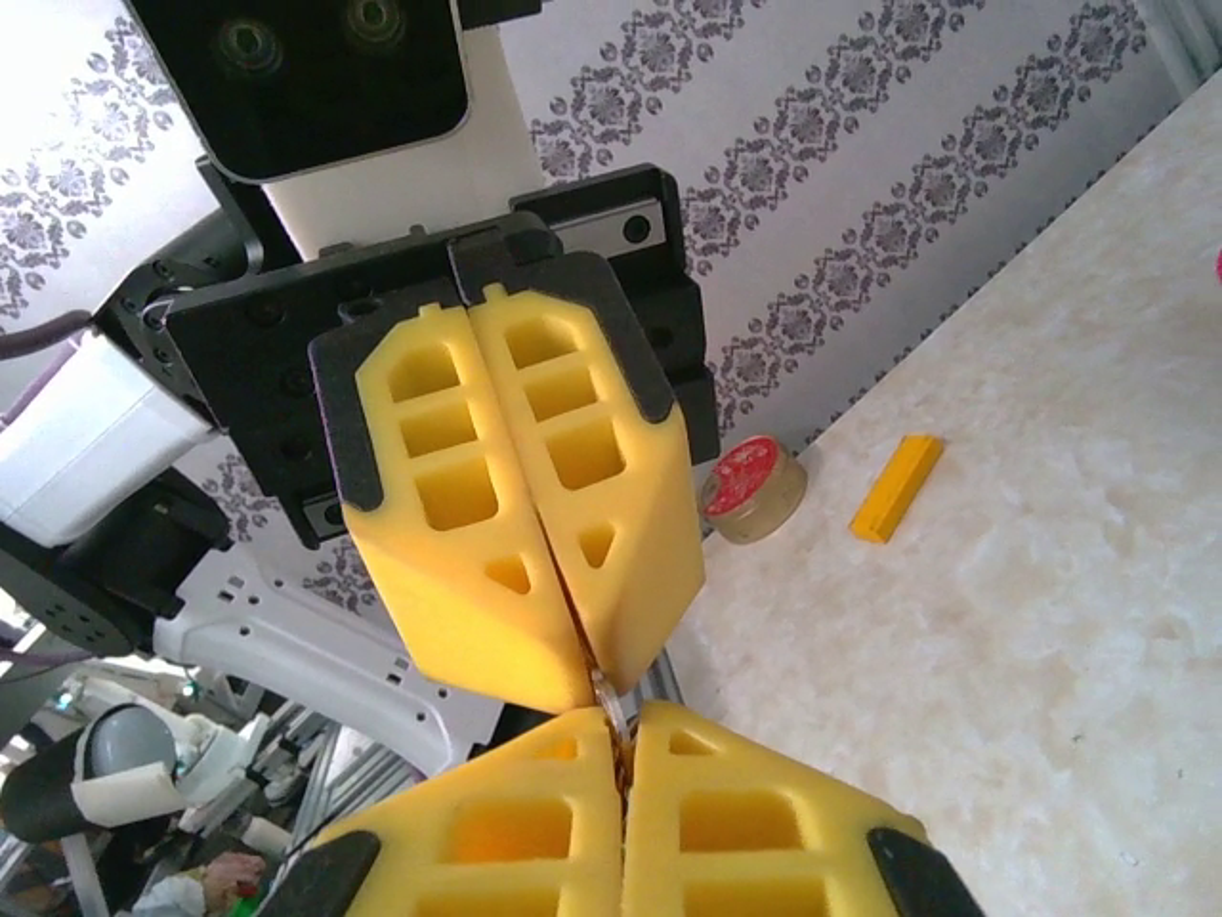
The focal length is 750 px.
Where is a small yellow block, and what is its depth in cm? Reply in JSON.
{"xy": [913, 459], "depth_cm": 55.7}
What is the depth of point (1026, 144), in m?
0.696
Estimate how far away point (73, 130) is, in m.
0.586
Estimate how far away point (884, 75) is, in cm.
65.9
